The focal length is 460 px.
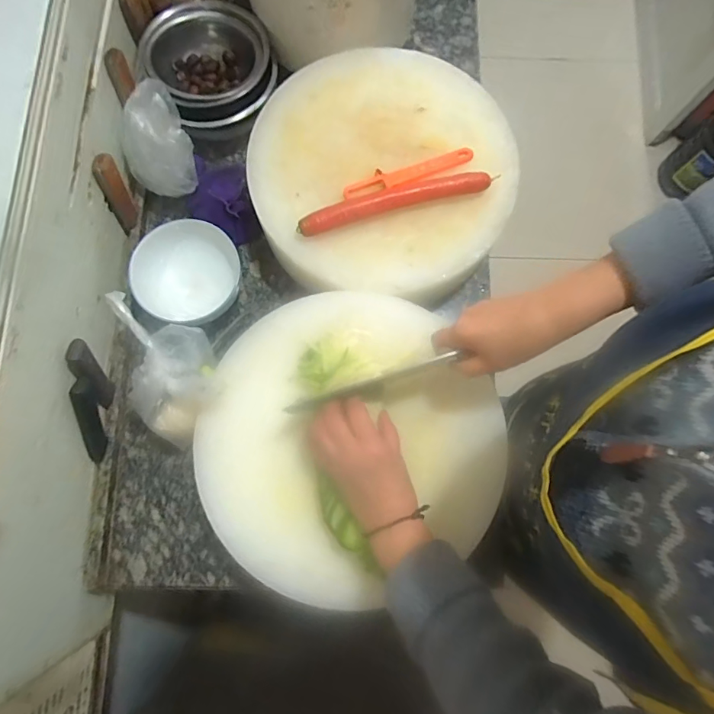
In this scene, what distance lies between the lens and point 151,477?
63.3 centimetres

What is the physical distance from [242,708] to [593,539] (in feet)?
2.210

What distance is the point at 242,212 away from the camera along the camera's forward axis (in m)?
0.687

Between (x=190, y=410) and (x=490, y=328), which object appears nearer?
(x=490, y=328)

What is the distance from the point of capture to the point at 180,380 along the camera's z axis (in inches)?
21.98

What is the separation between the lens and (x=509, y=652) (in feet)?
1.147

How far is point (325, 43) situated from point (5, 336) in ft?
1.877

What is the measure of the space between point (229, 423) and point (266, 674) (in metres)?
0.516

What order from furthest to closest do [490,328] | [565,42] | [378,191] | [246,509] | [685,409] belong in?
[565,42], [378,191], [246,509], [490,328], [685,409]

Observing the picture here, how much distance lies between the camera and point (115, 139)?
25.75 inches

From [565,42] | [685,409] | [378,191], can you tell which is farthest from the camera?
[565,42]

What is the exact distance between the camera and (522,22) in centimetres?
169.6

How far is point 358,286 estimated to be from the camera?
594 mm

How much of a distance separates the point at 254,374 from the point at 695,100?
174.6 cm

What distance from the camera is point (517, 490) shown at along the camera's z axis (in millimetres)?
495

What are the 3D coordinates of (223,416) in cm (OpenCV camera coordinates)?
(-16.1, 7.3, 55.7)

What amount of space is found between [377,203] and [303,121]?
0.560ft

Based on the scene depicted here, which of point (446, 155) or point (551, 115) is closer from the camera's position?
point (446, 155)

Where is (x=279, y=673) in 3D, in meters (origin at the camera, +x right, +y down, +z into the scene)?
(-0.134, 0.549, 0.799)

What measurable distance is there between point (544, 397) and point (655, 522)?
0.253m

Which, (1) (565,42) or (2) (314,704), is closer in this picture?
(2) (314,704)

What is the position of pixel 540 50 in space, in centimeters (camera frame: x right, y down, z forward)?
(66.8, -111.5, 167.5)

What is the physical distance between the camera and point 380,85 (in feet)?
2.171
